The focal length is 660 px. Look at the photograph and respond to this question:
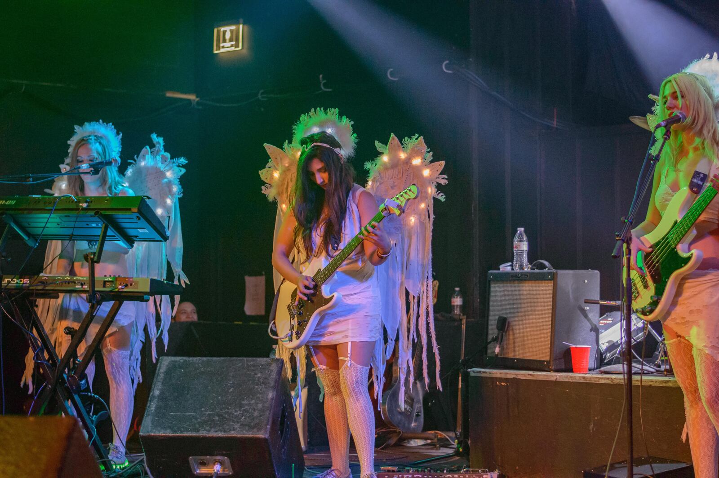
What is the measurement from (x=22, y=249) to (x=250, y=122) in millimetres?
2865

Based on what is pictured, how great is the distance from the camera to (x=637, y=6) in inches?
221

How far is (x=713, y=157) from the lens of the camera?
2811mm

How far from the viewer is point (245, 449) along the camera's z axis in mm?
3143

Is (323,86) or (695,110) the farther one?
(323,86)

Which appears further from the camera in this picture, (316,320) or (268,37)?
(268,37)

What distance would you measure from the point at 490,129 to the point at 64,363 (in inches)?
167

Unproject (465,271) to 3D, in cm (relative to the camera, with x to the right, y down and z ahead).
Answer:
(99, 30, 619)

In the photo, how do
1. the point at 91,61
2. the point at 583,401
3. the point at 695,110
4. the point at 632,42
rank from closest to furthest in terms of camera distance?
the point at 695,110
the point at 583,401
the point at 632,42
the point at 91,61

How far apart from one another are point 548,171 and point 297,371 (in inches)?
119

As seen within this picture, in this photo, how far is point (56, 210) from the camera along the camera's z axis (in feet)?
11.1

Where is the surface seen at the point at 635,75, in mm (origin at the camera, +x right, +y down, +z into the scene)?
(2316, -1372, 5582)

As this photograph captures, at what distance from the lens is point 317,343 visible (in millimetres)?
3398

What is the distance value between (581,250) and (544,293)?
6.31 ft

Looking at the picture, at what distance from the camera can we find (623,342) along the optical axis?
12.9 feet

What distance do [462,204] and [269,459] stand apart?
12.0 feet

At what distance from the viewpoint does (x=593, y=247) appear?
5.74 meters

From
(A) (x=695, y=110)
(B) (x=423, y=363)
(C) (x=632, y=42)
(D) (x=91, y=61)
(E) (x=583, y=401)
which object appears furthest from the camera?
(D) (x=91, y=61)

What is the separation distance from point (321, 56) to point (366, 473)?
507 centimetres

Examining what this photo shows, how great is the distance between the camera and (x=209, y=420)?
126 inches

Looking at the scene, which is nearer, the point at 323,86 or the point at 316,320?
the point at 316,320

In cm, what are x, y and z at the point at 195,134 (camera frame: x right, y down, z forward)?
(-189, -120, 766)

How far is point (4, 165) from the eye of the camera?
18.8 feet
